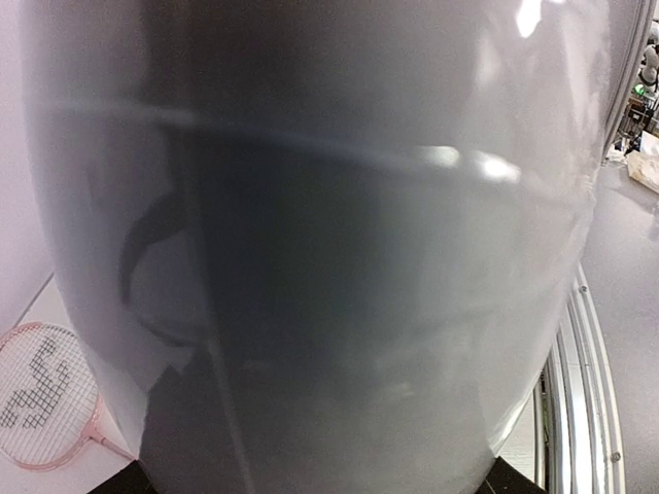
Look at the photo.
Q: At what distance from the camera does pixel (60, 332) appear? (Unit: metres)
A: About 0.383 metres.
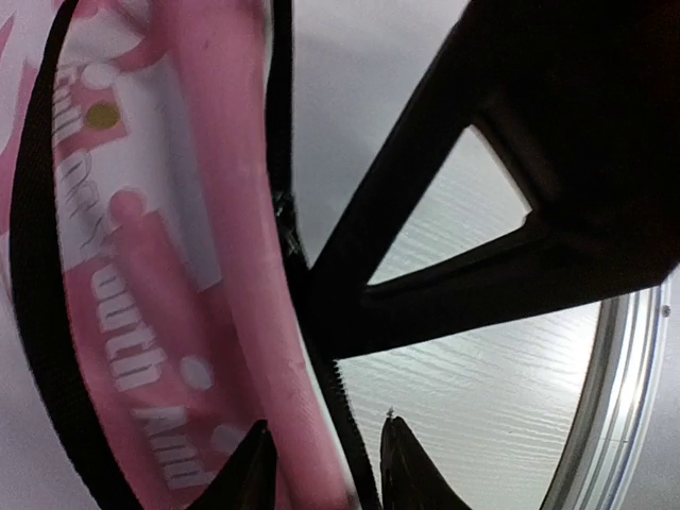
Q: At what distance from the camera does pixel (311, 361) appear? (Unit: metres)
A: About 0.080 metres.
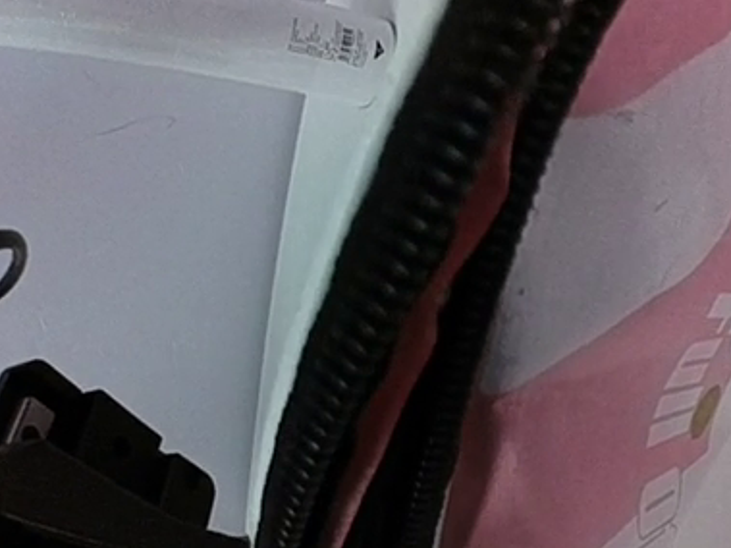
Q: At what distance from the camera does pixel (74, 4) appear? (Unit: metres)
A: About 0.342 metres.
